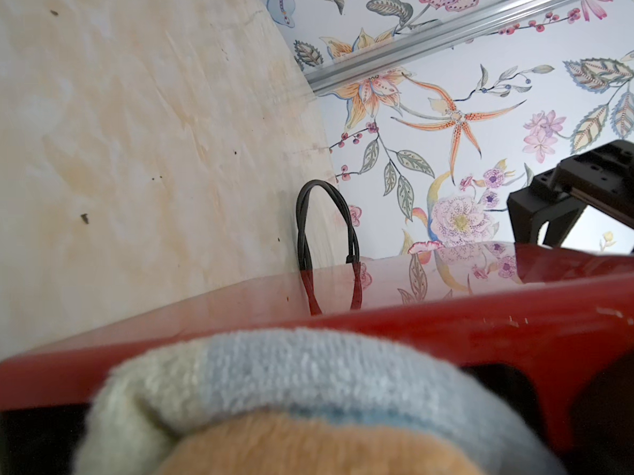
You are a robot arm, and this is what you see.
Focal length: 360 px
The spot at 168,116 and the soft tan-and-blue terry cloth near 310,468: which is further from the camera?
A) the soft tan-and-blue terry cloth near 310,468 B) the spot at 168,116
B)
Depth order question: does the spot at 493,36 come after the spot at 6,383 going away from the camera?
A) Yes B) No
A)
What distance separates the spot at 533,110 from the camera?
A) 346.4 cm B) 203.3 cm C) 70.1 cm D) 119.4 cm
C)
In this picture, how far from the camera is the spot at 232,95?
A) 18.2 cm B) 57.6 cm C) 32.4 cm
C)
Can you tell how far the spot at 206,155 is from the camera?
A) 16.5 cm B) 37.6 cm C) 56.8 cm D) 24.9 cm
D)
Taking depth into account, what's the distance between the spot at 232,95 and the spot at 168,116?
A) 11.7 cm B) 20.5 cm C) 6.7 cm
A)
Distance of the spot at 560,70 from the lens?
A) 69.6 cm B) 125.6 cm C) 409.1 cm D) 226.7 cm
A)
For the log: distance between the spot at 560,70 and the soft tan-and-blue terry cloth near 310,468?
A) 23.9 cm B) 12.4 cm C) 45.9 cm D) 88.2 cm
D)
